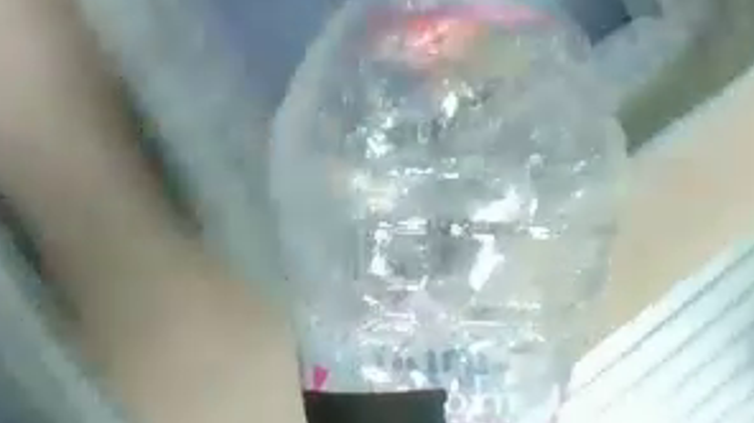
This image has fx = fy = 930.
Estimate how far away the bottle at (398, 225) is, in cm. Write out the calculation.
Physical size ~ 4.1 cm
Opposite edges: (277, 207), (604, 257)
Size in the image = sqrt((604 - 277)**2 + (257 - 207)**2) = 331 px
Distance = focal length * physical size / size in the image = 930 * 4.1 / 331 = 11.5 cm
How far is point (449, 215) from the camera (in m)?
0.106
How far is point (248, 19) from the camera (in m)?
0.413
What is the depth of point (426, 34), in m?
0.109
